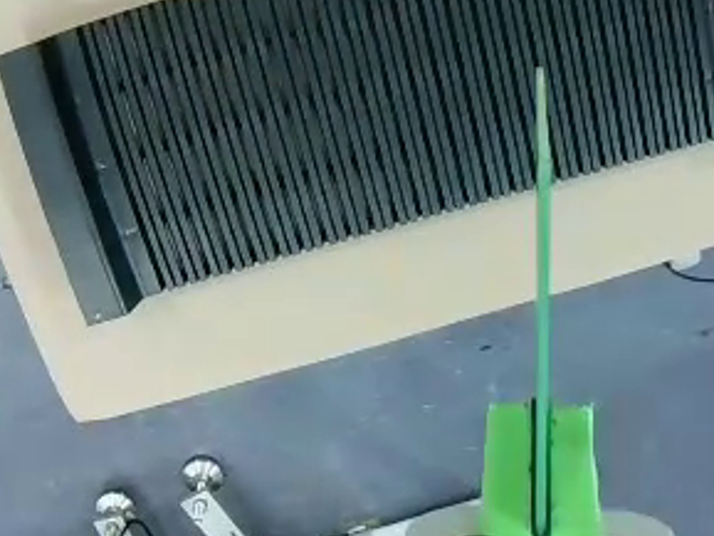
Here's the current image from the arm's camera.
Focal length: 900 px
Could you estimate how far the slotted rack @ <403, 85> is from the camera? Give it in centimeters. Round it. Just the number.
54
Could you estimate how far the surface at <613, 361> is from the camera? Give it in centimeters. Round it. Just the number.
165
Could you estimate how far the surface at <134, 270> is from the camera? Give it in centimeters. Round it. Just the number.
57
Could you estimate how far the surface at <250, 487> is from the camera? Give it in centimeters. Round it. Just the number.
170
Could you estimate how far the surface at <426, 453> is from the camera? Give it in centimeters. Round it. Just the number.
170
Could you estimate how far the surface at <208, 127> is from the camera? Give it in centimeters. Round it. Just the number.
54
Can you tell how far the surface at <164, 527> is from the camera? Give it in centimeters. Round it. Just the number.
172
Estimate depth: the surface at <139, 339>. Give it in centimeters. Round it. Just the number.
61
